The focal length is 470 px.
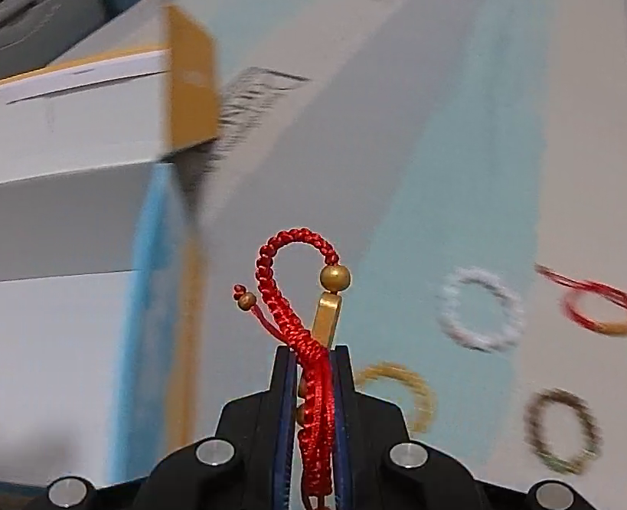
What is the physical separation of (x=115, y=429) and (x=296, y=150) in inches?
14.58

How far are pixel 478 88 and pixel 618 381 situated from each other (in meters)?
0.419

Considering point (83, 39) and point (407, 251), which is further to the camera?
point (83, 39)

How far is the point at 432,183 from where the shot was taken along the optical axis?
0.458 m

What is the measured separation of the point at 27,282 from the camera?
0.411m

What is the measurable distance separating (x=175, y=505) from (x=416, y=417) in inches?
10.81

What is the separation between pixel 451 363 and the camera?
333 millimetres

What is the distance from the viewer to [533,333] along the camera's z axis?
0.340 metres

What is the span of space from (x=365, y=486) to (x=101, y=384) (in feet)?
1.079

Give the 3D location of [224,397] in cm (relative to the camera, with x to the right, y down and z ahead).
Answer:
(-6.5, 10.5, 33.1)

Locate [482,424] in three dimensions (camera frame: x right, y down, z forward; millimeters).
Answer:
(118, 119, 300)

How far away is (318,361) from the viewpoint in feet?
0.380

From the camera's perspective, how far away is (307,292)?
383 millimetres

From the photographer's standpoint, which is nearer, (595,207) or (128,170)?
(128,170)

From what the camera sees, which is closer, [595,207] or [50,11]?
[595,207]

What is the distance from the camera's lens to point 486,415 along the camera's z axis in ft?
0.999

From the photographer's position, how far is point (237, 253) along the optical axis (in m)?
0.415

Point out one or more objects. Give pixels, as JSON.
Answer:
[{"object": "red bracelet", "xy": [314, 361]}]
